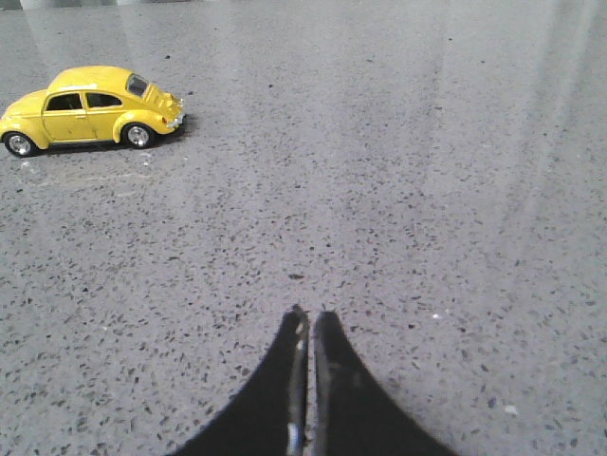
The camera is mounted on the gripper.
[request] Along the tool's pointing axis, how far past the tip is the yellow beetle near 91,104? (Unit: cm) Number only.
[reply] 18.0
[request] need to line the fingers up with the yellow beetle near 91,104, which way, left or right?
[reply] left
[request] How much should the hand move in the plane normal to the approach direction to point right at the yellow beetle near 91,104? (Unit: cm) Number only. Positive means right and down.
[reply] -12.3, -3.7
